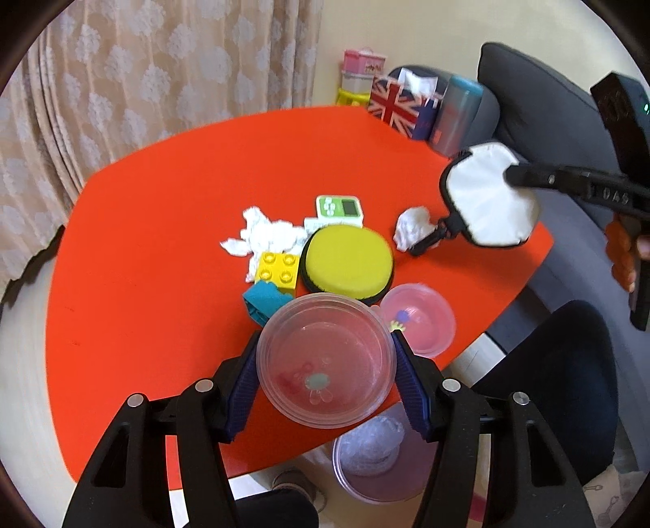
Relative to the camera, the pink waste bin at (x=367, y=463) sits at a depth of 45 cm.
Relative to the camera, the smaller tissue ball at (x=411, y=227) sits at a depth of 23 cm.
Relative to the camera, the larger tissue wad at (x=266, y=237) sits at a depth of 21 cm.
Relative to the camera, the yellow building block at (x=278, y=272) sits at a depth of 19 cm.
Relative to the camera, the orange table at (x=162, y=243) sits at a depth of 22 cm.
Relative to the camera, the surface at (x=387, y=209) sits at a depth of 28 cm.
